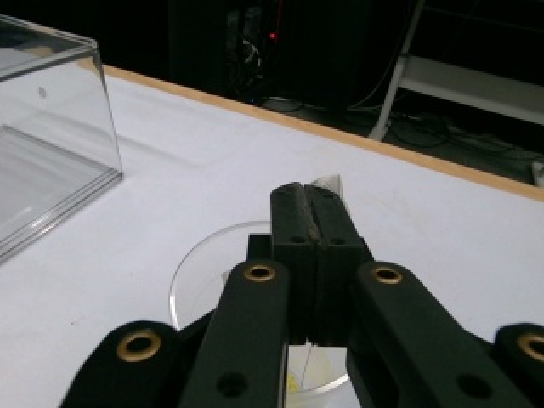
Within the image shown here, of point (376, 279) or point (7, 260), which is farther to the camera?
point (7, 260)

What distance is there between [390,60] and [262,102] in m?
0.649

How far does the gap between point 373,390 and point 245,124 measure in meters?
0.362

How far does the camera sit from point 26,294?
21.9 cm

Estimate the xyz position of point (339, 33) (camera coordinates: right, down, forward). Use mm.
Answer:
(289, -736, 1585)

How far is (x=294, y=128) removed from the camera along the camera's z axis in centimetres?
43.9

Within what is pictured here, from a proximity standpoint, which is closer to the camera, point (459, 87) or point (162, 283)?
point (162, 283)

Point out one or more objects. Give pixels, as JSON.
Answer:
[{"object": "clear dish", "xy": [209, 272]}]

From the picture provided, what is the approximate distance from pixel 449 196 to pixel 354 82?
1.402 meters

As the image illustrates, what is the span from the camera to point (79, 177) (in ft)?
0.889

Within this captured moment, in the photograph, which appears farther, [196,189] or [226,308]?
[196,189]

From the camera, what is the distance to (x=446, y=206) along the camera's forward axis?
1.065ft

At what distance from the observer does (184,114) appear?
0.411m

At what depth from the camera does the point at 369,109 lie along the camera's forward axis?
1.909 meters

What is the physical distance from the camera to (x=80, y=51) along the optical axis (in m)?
0.234

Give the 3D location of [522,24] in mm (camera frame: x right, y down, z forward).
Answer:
(968, -693, 1415)

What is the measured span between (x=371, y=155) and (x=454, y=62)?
59.05 inches

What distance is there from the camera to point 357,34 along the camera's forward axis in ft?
4.940
